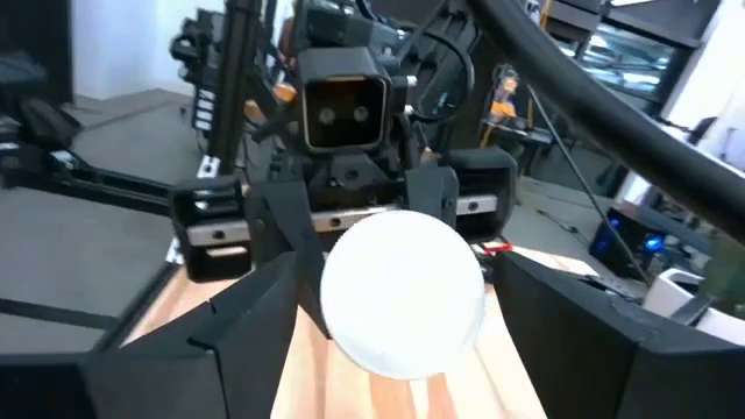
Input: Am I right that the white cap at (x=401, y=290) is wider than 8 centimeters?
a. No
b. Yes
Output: a
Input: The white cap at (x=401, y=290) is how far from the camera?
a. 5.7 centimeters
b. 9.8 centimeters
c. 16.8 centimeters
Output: b
